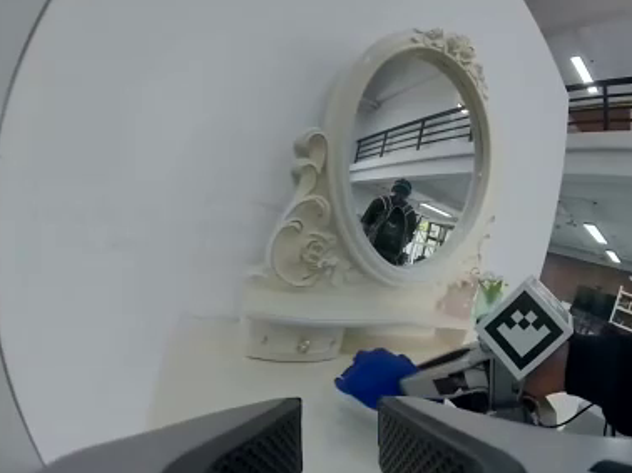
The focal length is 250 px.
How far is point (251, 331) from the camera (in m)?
0.391
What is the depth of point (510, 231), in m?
0.818
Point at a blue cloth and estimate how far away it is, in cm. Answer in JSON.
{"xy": [377, 370], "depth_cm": 30.1}
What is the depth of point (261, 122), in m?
0.457
